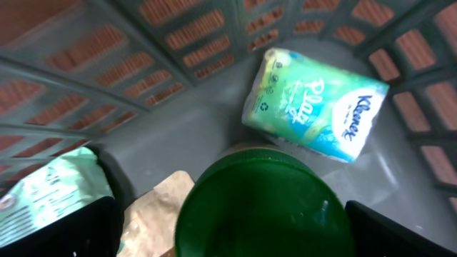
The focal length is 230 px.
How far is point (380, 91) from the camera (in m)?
0.134
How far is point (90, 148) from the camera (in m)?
0.162
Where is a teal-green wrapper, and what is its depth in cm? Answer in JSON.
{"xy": [313, 104], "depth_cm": 13.5}
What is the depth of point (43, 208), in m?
0.152
